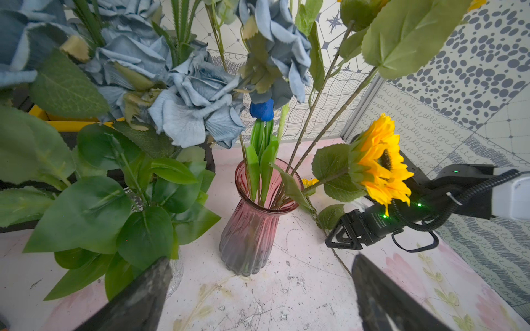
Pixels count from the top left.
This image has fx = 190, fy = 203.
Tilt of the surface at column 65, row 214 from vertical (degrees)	46
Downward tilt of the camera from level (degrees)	41
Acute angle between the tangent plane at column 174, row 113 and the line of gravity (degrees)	55
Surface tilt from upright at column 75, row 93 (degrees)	21
